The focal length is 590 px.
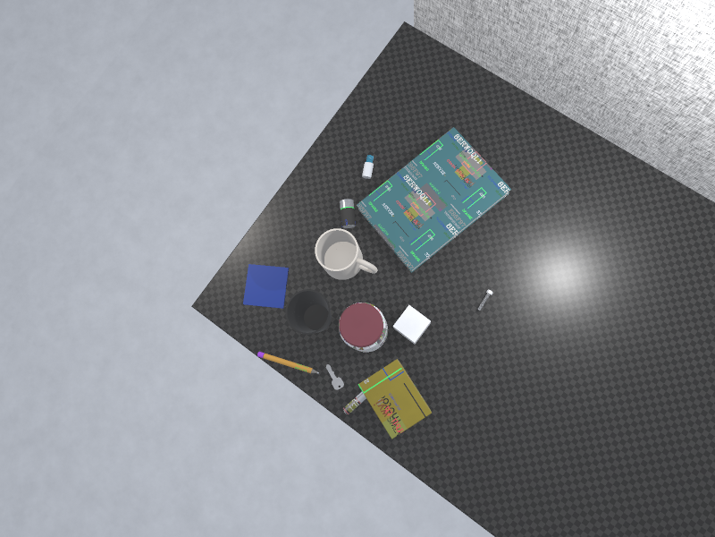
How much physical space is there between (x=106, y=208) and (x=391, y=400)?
155.4 cm

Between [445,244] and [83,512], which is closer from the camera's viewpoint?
[445,244]

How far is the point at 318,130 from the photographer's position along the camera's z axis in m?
2.053

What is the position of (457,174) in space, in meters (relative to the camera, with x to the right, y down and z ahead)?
(0.184, -0.173, 1.095)

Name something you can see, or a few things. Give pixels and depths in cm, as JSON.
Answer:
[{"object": "tile", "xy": [265, 285], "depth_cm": 111.2}, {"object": "box", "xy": [395, 398], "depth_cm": 90.5}, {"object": "mug", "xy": [340, 254], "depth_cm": 110.9}, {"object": "battery", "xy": [348, 213], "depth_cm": 110.0}]

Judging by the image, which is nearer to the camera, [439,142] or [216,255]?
[439,142]

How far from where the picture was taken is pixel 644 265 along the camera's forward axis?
1054 mm

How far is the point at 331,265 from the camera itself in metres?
1.107

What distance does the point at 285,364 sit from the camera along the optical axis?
107.6 cm

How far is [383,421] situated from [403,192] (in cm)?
42.4

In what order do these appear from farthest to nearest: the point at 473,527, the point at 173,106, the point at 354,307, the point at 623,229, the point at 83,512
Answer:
the point at 173,106, the point at 83,512, the point at 473,527, the point at 623,229, the point at 354,307

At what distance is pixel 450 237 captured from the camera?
3.523 ft

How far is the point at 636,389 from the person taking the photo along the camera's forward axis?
101.6 centimetres

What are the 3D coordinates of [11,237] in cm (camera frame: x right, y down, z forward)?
(-122.4, -10.9, 209.3)

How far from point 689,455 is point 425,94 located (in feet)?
2.600

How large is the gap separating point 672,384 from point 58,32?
233.3cm

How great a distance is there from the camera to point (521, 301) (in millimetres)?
1064

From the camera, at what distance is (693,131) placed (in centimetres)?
100.9
